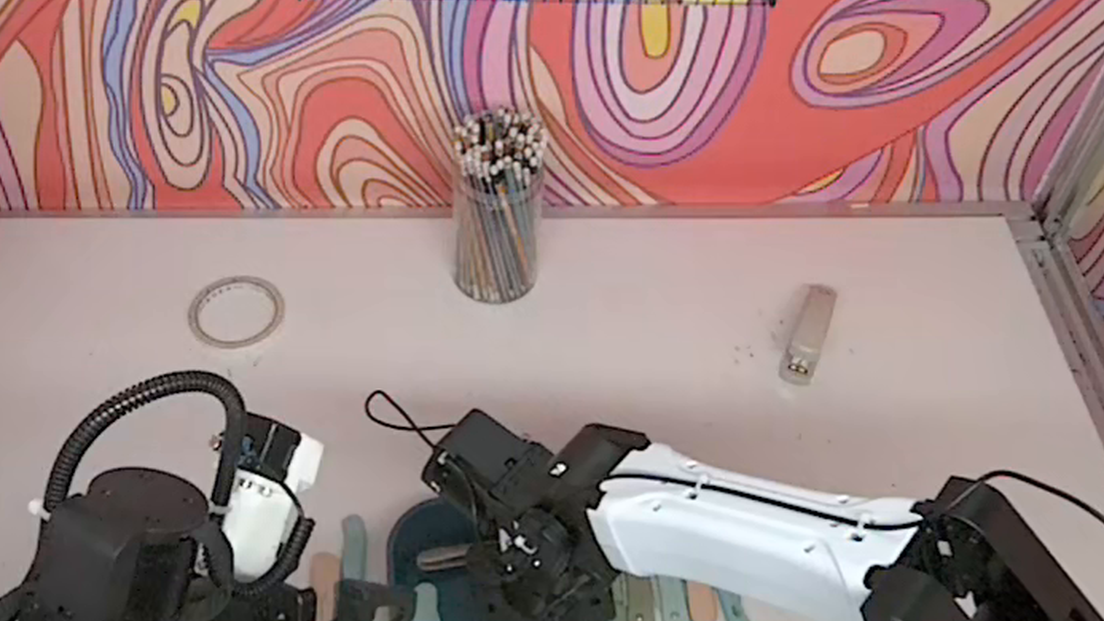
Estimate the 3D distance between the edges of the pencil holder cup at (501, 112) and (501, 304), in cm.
19.7
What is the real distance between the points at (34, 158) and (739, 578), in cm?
89.7
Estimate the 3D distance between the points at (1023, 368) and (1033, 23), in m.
0.328
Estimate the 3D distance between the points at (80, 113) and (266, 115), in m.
0.186
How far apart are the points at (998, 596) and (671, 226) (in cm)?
73.1
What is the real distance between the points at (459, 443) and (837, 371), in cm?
50.9
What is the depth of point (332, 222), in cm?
127.6
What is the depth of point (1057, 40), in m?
1.118
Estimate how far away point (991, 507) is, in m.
0.535
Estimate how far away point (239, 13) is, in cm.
108.9
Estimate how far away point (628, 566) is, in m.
0.657
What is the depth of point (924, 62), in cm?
113.8
